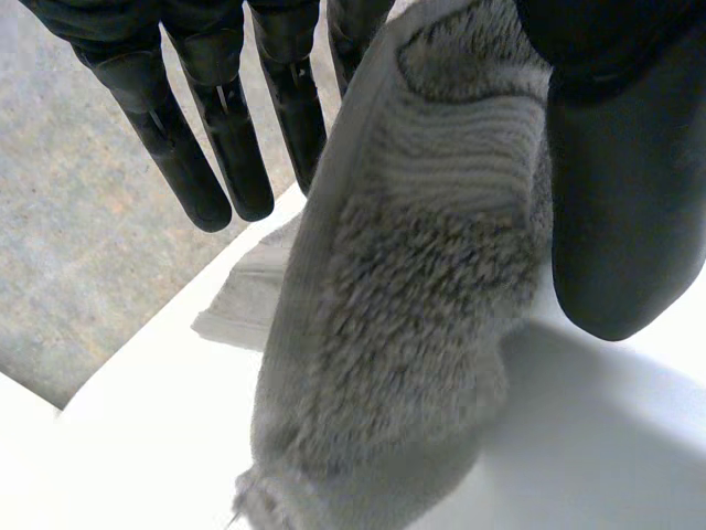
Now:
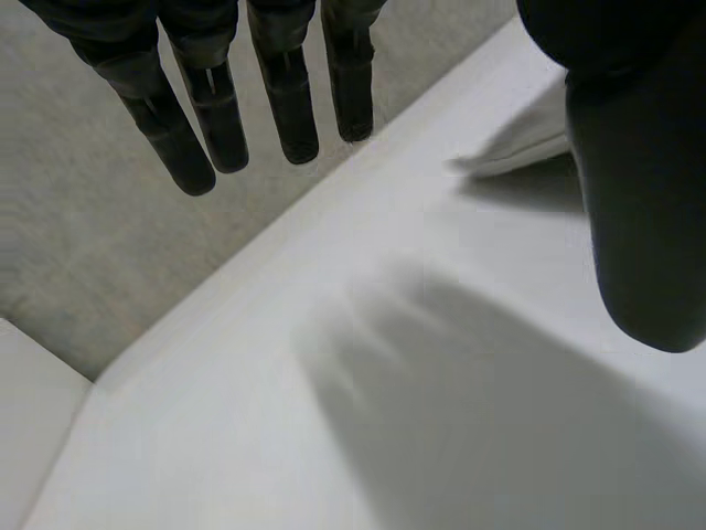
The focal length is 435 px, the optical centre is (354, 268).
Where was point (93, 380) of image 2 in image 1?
[61, 408]
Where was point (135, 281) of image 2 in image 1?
[101, 304]
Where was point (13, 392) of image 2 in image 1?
out of view
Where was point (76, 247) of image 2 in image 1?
[40, 274]
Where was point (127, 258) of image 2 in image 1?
[92, 282]
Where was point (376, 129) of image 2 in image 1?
[328, 147]
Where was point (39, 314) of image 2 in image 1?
[2, 343]
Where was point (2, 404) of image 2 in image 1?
out of view
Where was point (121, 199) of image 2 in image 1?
[85, 224]
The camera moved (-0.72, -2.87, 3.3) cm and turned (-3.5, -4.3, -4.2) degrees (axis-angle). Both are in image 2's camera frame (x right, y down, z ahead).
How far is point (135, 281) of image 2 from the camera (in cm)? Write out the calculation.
Match in image 1: (101, 304)
Lens distortion: small
With the camera's turn undone = (101, 304) rotated by (3.5, 4.3, 4.2) degrees = (142, 260)
Disparity in y = 260 - 281 = -21 px
Pixels from centre = 260 - 268 = -8 px
Depth = (focal length * move down - pixels from centre * move ahead) / disparity = (435 * (-2.87) - (-8) * 3.3) / (-21) = (-1248.45 - (-26.4)) / (-21) = -1222.05 / (-21) = 58.2 cm
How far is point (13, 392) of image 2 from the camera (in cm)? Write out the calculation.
Match in image 1: out of view, so can't triangulate
Estimated depth ~ 45.8 cm
